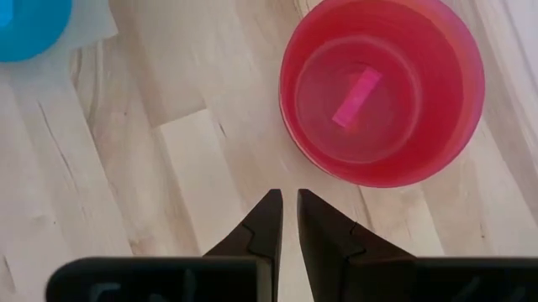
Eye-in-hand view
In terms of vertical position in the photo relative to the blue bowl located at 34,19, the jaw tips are further down.
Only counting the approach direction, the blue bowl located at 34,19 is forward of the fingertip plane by 13.5 cm.
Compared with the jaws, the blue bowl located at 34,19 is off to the left.
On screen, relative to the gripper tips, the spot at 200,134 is higher.
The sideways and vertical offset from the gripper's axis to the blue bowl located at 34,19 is 19.0 cm to the left and 7.9 cm up.
